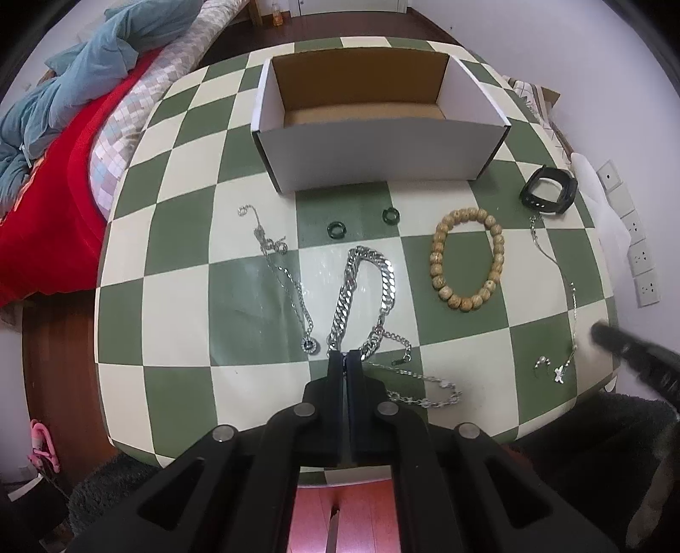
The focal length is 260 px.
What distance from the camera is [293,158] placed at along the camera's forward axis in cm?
16.6

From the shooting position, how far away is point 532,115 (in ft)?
0.777

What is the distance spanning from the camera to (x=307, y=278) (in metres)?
0.187

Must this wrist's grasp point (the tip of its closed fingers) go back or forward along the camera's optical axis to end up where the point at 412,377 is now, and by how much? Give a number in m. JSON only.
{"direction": "forward", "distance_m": 0.038}

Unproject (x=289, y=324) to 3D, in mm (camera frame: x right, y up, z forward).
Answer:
(-37, -25, 179)

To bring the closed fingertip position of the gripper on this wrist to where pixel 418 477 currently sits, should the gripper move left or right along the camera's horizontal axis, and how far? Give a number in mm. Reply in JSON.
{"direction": "right", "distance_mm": 19}

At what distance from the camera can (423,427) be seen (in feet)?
0.224

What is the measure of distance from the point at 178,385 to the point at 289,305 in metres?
0.115

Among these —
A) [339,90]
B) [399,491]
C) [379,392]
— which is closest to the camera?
[399,491]

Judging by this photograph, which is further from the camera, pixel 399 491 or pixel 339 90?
pixel 339 90

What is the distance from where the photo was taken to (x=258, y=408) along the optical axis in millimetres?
165

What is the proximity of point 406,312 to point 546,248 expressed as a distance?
15.7 cm

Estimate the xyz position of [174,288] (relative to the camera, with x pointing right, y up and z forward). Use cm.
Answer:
(-14.2, 0.1, 18.9)

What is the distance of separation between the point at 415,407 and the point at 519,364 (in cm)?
9.3

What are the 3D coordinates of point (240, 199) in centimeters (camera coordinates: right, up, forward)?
(-8.9, 7.8, 20.6)

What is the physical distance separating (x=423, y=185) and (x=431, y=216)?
1.25 inches

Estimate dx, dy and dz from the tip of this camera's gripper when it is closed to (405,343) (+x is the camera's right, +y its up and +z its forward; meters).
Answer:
(0.044, -0.003, 0.044)

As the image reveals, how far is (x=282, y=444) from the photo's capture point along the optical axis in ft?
0.203

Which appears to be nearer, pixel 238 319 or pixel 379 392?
pixel 379 392

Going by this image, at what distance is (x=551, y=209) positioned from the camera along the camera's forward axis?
0.603 feet

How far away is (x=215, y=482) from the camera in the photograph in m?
0.046

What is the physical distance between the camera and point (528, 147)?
219mm

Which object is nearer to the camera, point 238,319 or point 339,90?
point 238,319

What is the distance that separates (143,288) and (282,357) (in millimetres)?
151

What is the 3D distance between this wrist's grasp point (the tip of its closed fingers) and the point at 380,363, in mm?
51

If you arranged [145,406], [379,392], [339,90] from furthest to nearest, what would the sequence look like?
1. [339,90]
2. [145,406]
3. [379,392]

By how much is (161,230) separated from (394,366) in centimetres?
23.9
